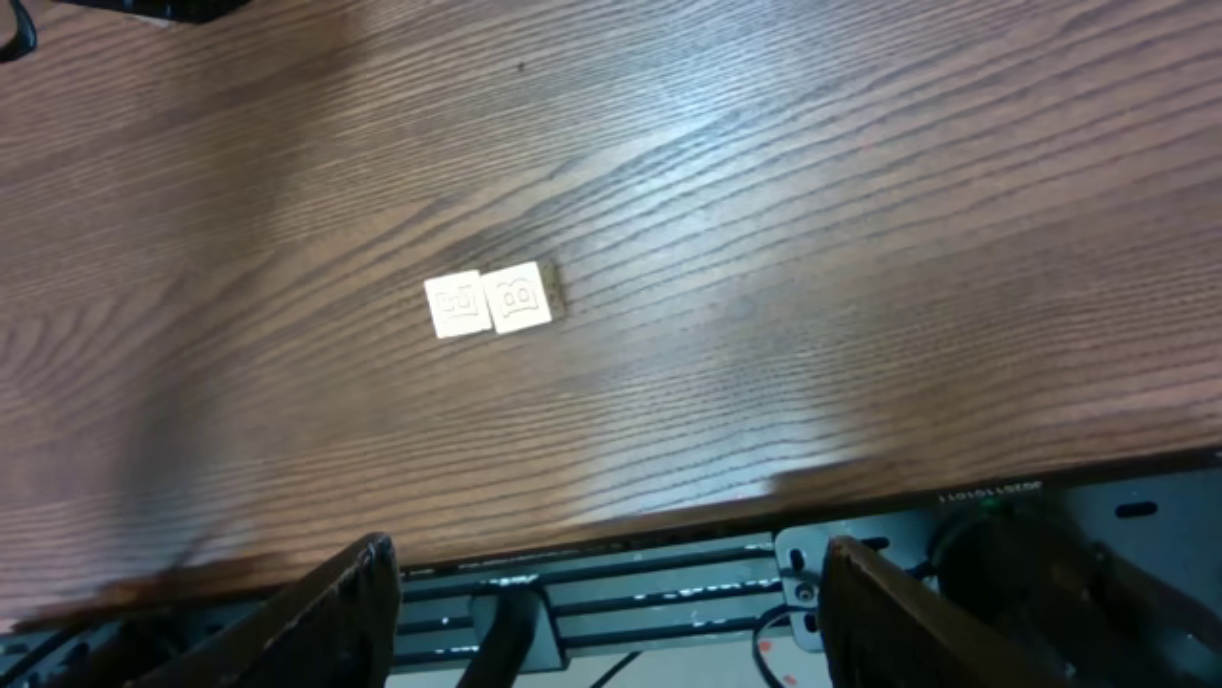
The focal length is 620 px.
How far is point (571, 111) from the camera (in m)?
0.31
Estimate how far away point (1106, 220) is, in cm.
27.3
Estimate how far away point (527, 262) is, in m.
0.33
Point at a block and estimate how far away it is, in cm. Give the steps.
Pixel: (455, 289)
Edge pixels: (451, 276), (464, 334)
Size in the image = √((464 - 451)² + (334 - 276)²) = 59 px
Actual size ≈ 3.0 cm
Depth = focal length × actual size / size in the image = 620 × 3.0 / 59 = 31.5 cm
